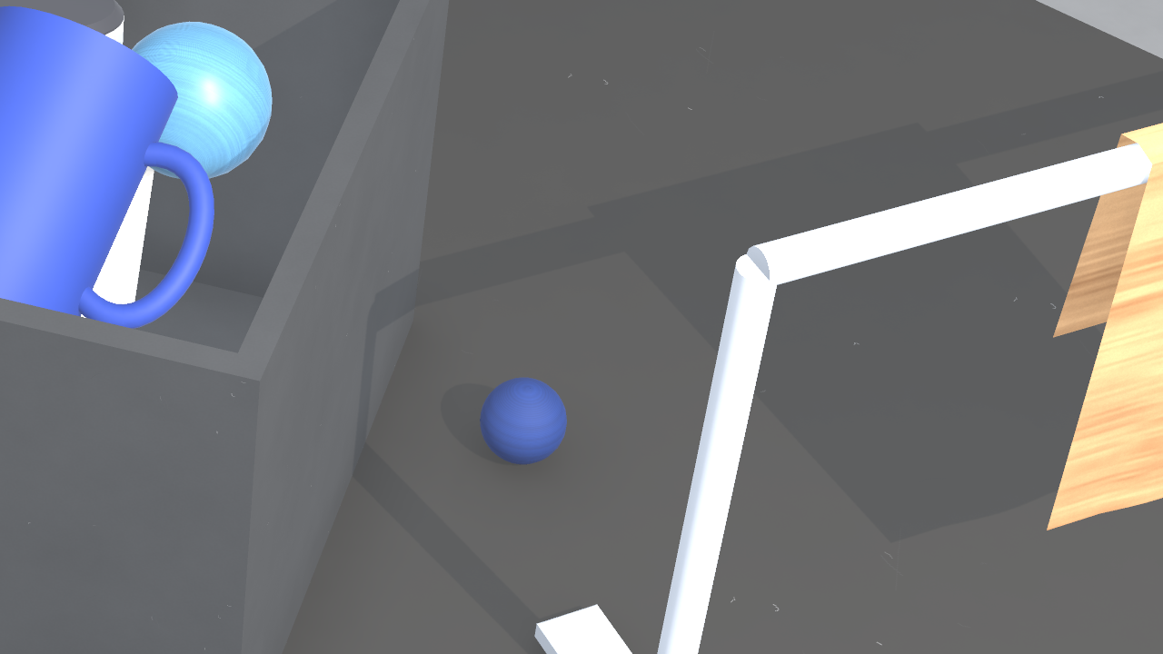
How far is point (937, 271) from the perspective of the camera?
1.53 meters

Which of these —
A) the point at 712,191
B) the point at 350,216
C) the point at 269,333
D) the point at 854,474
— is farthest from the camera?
the point at 712,191

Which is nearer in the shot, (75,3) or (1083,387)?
(75,3)

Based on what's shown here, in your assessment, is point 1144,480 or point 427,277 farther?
point 427,277

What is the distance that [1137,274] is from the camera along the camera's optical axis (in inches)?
46.71

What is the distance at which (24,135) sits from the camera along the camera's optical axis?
1.14m

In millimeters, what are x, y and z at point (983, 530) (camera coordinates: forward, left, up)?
(1389, -186, -94)

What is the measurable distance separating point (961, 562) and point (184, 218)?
1.306 feet

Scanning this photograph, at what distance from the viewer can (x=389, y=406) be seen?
55.27 inches

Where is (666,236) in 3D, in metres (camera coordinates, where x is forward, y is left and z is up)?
(1.523, -0.043, 0.046)

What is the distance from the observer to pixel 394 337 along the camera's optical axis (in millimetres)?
1401

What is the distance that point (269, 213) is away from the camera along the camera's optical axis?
1.41m

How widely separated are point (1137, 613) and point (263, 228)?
44.2 centimetres

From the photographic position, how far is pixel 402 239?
1.35 m

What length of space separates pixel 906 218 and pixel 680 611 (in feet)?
0.63

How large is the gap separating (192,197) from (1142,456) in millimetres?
414

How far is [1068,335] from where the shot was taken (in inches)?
59.17

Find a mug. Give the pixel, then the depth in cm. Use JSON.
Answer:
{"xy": [84, 165], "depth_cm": 114.8}
